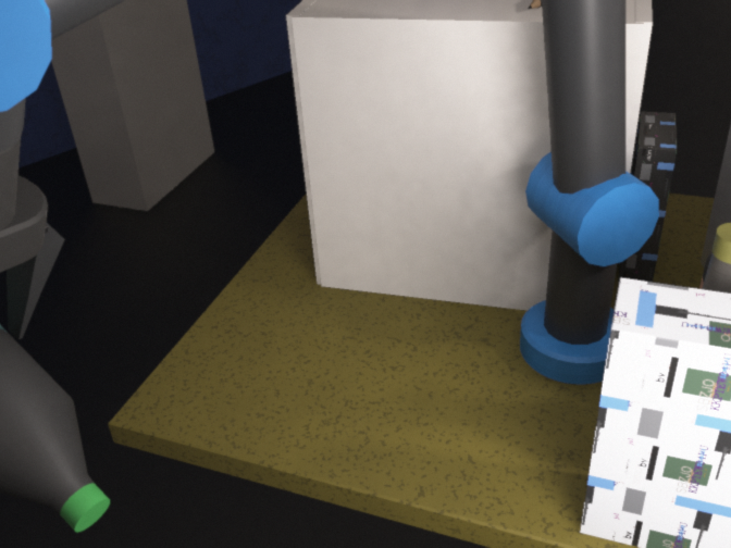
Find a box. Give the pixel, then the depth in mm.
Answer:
(658, 178), 832 mm

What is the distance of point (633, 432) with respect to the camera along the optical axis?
563 millimetres

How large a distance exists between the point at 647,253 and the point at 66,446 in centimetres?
63.5

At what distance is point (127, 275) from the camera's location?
2298 mm

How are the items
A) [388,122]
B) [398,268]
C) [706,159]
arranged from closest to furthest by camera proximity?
1. [388,122]
2. [398,268]
3. [706,159]

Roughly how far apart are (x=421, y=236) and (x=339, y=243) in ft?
0.317

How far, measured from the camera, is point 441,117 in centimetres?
77.8

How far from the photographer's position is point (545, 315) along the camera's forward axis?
0.794m

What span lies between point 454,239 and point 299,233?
0.264 meters

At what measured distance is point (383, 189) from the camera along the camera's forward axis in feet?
2.765

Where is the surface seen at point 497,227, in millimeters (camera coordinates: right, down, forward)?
(138, -48, 832)

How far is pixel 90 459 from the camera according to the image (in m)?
1.714

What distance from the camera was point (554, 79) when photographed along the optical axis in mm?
632

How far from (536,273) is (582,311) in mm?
106

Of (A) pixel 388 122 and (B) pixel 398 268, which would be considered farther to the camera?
(B) pixel 398 268

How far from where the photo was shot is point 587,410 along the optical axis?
0.752 meters

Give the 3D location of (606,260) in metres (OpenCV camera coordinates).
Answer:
(0.213, -0.012, 0.704)

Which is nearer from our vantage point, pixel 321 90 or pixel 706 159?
pixel 321 90
